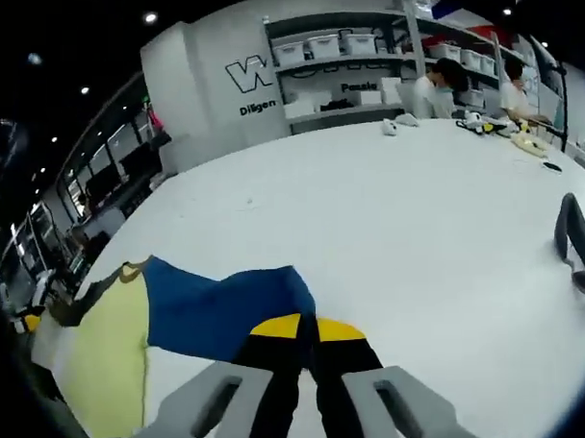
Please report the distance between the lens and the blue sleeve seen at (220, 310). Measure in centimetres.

21.6 cm

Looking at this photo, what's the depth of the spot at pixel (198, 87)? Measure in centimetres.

189.8 cm

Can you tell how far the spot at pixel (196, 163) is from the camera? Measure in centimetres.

106.9 cm

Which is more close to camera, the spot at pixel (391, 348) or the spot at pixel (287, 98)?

The spot at pixel (391, 348)

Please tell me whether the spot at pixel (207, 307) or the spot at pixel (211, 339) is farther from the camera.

The spot at pixel (207, 307)

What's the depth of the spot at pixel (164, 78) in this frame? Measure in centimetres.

168.8 cm

